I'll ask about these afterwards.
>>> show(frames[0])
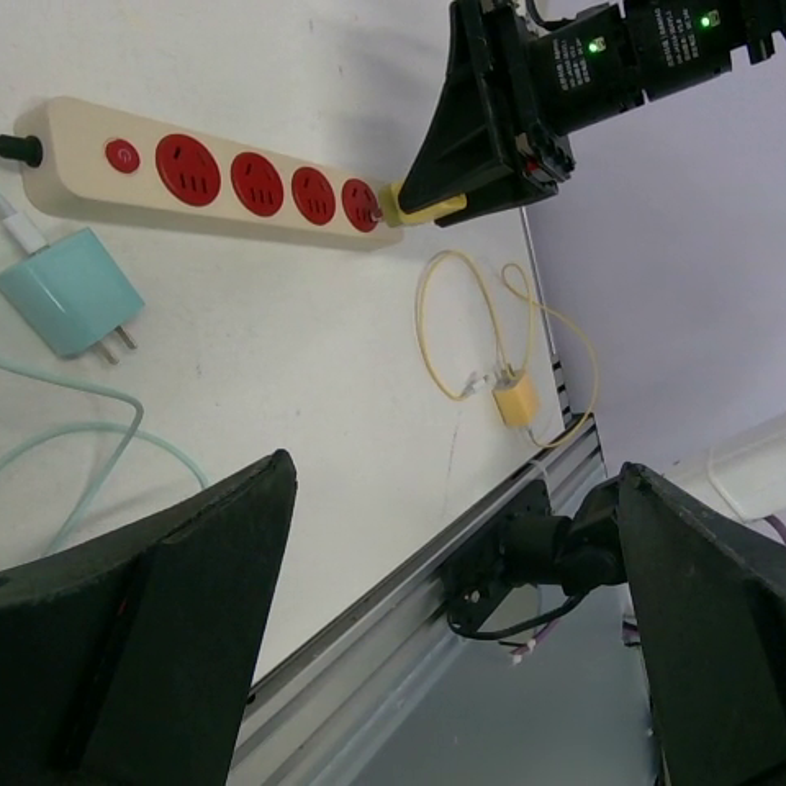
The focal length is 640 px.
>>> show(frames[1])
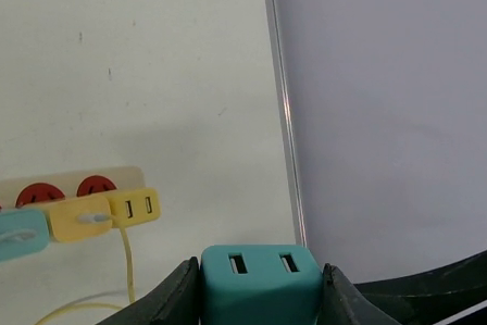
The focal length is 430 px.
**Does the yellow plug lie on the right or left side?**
left

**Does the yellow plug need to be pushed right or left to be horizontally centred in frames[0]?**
left

